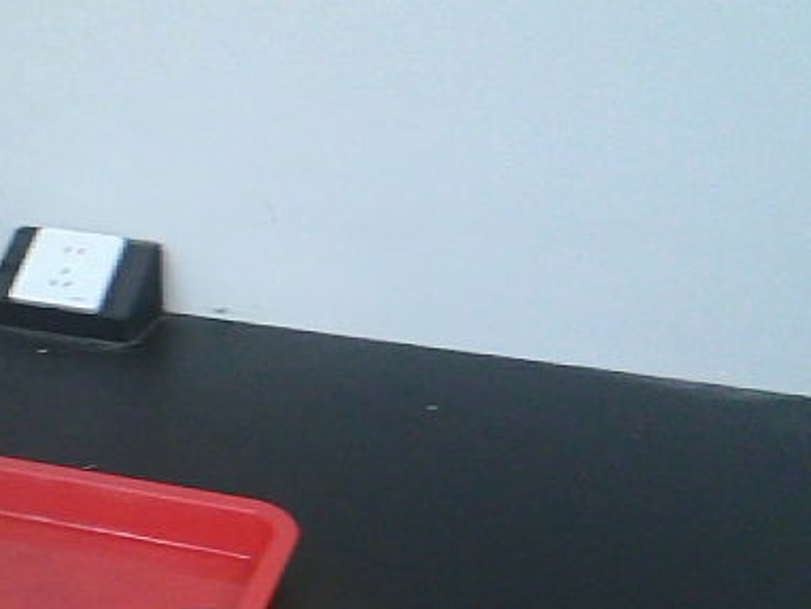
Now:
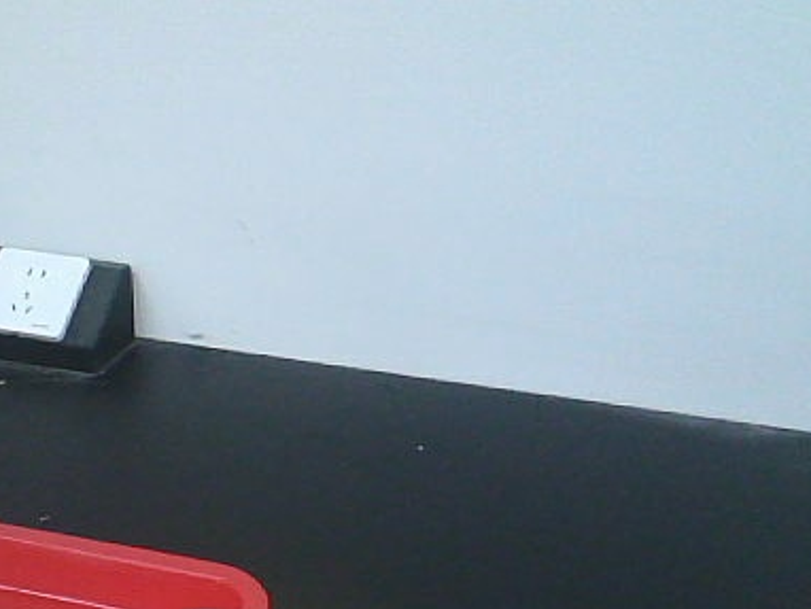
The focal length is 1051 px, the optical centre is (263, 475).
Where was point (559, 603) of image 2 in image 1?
[561, 540]
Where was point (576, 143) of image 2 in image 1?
[578, 126]
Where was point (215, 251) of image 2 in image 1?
[240, 230]
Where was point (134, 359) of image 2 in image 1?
[163, 331]
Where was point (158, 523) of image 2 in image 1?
[193, 471]
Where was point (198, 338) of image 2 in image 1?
[222, 312]
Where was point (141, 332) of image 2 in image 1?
[168, 306]
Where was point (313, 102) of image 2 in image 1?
[333, 90]
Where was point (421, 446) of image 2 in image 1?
[434, 407]
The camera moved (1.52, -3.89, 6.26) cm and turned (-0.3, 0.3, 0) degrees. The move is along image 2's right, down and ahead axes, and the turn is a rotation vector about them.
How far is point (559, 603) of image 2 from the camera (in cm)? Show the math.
In image 1: (561, 540)
Lens distortion: small
Corrected for the turn = (561, 540) rotated by (0.3, -0.3, 0) degrees = (555, 534)
Parallax in y = 534 - 603 = -69 px
Pixels from centre = 534 - 475 = 59 px
Depth = (focal length · move down - pixels from centre · move ahead) / parallax = (1051 · (-3.89) - 59 · 6.26) / (-69) = (-4088.39 - 369.34) / (-69) = -4457.73 / (-69) = 64.6 cm
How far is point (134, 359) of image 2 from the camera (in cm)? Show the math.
In image 1: (163, 331)
Lens distortion: small
Corrected for the turn = (163, 331) rotated by (0.3, -0.3, 0) degrees = (157, 325)
Parallax in y = 325 - 359 = -34 px
Pixels from centre = 325 - 475 = -150 px
Depth = (focal length · move down - pixels from centre · move ahead) / parallax = (1051 · (-3.89) - (-150) · 6.26) / (-34) = (-4088.39 - (-939)) / (-34) = -3149.39 / (-34) = 92.6 cm
